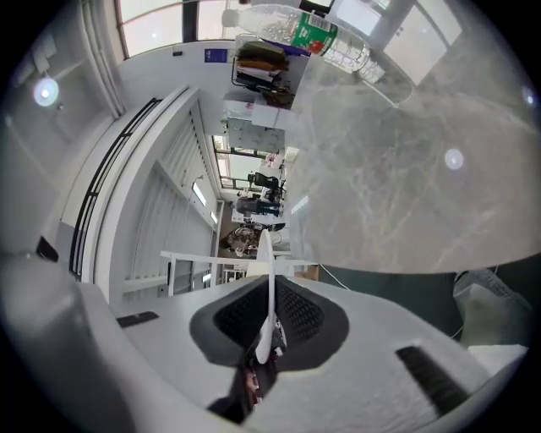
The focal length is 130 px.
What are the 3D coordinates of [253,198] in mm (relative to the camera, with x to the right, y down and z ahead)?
(-533, -411, 3722)

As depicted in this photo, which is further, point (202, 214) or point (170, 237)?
point (202, 214)

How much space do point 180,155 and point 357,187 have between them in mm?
3570

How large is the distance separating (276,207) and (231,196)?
1.900 metres

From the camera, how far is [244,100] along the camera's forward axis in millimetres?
2169

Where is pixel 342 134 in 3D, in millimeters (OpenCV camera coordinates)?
(125, -136, 185)

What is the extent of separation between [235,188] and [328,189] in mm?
4743

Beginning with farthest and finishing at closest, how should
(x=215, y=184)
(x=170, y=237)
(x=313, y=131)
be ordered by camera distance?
1. (x=215, y=184)
2. (x=170, y=237)
3. (x=313, y=131)

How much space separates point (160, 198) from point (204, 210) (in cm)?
198.8

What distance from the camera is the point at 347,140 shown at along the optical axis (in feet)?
0.578

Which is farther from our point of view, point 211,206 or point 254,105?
point 211,206

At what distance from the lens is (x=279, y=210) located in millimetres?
3931

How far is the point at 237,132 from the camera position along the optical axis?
2842mm

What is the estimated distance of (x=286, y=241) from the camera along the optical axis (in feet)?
7.513

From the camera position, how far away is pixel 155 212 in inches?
76.47

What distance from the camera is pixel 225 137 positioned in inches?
135.62

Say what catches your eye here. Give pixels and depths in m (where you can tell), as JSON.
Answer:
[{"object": "thin white plate", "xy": [271, 292], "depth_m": 0.098}, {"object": "table", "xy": [423, 168]}]

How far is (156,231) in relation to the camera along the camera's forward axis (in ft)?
6.591
